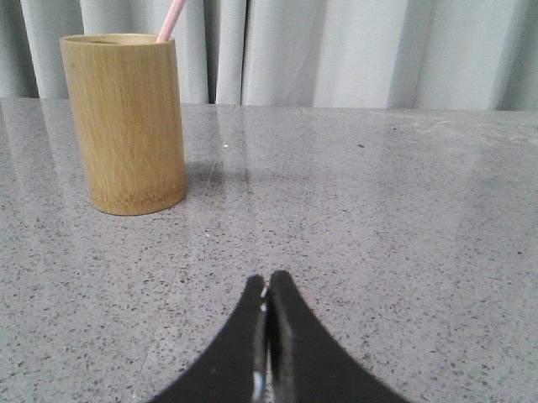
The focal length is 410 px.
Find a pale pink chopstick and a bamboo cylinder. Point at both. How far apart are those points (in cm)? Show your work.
Pale pink chopstick: pixel (166, 29), depth ≈ 29.5 cm
Bamboo cylinder: pixel (120, 75), depth ≈ 28.0 cm
Difference in the image plane ≈ 4.6 cm
Depth difference = 29.5 - 28.0 = 1.5 cm
Straight-line distance = √(difference in the image plane² + depth difference²) = √(4.6² + 1.5²) = 4.8 cm
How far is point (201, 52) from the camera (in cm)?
64.3
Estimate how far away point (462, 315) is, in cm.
23.4
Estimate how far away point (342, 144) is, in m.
0.50
